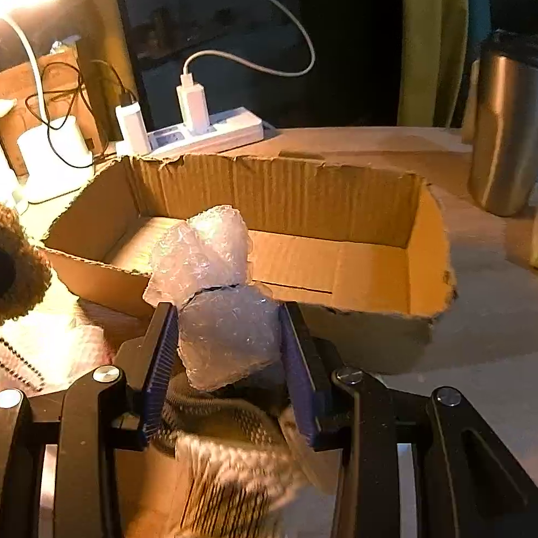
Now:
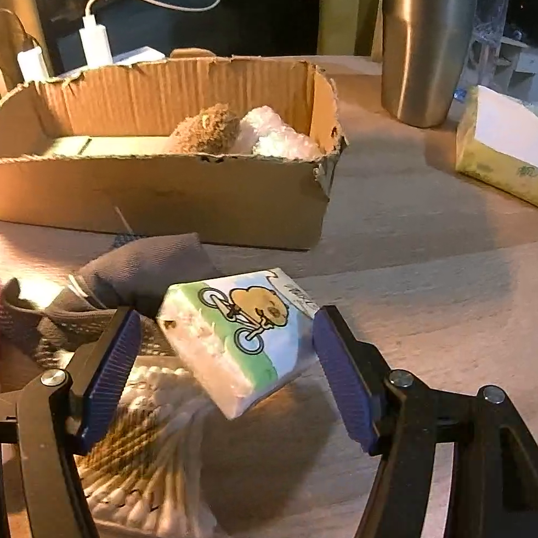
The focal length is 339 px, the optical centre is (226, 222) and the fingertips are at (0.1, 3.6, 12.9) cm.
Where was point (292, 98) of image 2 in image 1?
[393, 201]
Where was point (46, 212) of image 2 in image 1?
[139, 307]
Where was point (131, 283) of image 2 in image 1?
[246, 383]
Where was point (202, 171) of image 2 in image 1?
[326, 319]
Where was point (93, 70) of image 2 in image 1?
[194, 156]
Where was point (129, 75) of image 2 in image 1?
[233, 167]
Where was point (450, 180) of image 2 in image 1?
[525, 276]
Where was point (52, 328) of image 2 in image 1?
[167, 411]
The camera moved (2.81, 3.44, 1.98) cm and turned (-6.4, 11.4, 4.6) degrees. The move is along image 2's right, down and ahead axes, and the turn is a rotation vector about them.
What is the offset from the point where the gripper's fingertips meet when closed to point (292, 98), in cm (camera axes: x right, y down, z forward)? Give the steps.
In image 1: (393, 201)
Lens distortion: too large to triangulate
Depth ≈ 23.9 cm
Right of the camera ≈ 4.9 cm
Down from the camera ≈ -9.3 cm
Offset = (right, down, depth) − fingertips = (4.9, -9.3, 23.9) − (0.1, 3.6, 12.9) = (4.8, -12.9, 11.0) cm
Is that point where the fingertips would close? no
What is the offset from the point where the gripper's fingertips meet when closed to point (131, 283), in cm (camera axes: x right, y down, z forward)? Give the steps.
In image 1: (246, 383)
Lens distortion: too large to triangulate
Depth ≈ 15.0 cm
Right of the camera ≈ -4.4 cm
Down from the camera ≈ 2.8 cm
Offset = (right, down, depth) − fingertips = (-4.4, 2.8, 15.0) − (0.1, 3.6, 12.9) = (-4.5, -0.8, 2.1) cm
Is that point where the fingertips would close? no
